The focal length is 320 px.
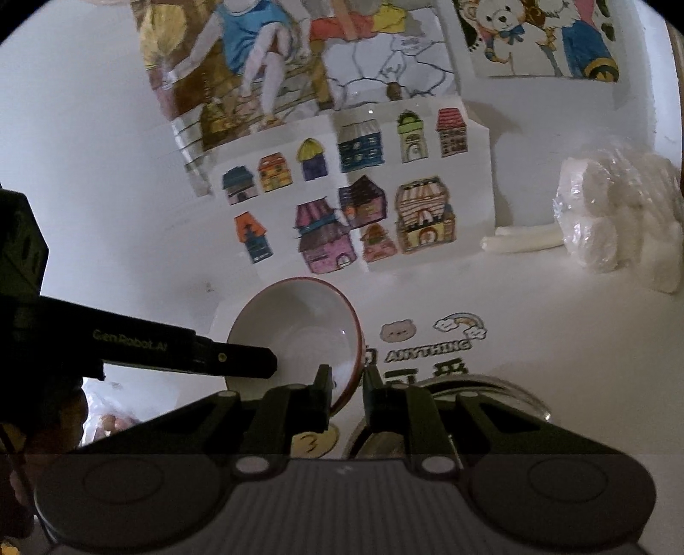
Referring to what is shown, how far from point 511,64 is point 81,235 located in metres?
0.747

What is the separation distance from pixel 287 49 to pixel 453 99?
0.206 m

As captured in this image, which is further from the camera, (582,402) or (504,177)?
(504,177)

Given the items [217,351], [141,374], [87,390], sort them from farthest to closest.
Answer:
[87,390]
[141,374]
[217,351]

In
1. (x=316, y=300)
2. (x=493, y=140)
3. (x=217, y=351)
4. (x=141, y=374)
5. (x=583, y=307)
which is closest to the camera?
(x=217, y=351)

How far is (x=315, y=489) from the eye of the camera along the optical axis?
4.8 cm

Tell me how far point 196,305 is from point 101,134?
0.345 metres

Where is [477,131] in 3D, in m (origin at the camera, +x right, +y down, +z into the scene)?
(0.163, -0.204, 0.331)

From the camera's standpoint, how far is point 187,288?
0.498m

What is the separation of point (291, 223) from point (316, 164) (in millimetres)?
90

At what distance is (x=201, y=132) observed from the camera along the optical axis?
34.6cm

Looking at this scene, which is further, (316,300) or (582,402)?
(582,402)

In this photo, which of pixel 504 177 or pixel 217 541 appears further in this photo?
pixel 504 177

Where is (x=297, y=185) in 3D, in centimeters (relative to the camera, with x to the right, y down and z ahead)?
(-6.2, -14.4, 39.1)

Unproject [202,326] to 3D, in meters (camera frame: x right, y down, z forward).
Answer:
(-0.266, 0.057, 0.546)

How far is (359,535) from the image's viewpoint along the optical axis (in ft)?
0.122

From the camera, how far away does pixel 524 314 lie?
0.305m

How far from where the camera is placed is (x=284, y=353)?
175mm

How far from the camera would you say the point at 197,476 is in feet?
0.156

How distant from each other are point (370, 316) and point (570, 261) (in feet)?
0.916

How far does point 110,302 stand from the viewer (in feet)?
1.733

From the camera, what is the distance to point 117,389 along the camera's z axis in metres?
0.736

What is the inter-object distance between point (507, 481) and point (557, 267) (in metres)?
0.389
